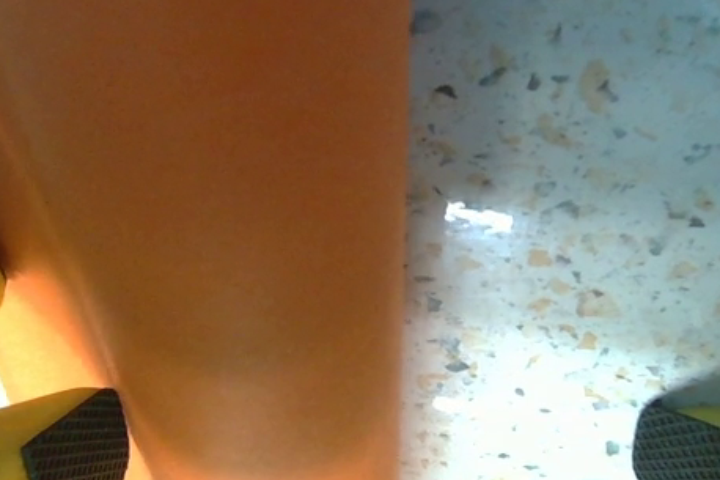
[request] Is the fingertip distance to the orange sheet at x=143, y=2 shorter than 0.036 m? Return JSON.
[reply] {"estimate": false}
